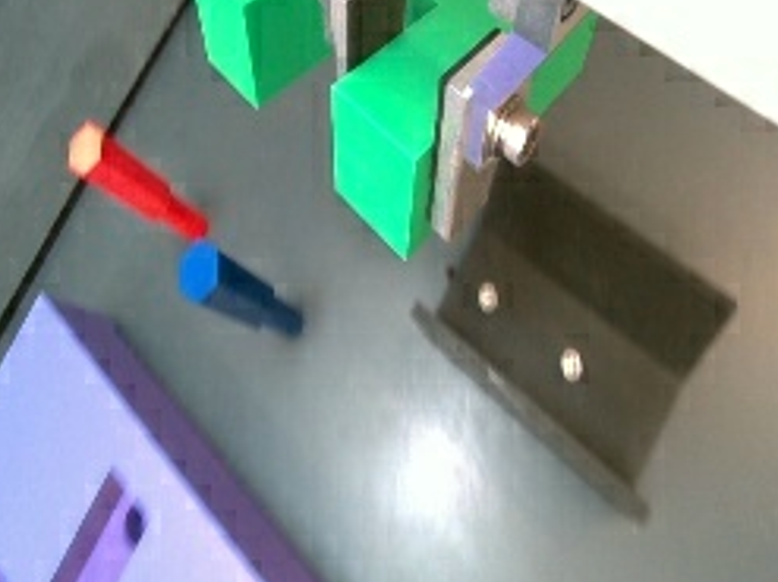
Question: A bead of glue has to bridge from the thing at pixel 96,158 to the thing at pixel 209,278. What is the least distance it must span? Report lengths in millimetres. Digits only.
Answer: 69

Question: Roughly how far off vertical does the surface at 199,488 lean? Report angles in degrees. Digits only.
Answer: 1

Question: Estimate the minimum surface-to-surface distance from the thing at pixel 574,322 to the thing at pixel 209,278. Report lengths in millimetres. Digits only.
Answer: 77

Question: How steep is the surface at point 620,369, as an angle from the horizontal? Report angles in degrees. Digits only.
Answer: 1

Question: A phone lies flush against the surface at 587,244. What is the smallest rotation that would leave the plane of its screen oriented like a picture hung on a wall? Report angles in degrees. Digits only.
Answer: 40

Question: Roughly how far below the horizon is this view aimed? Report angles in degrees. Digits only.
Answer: 72

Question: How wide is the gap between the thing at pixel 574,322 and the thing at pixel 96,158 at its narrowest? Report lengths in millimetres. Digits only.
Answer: 163

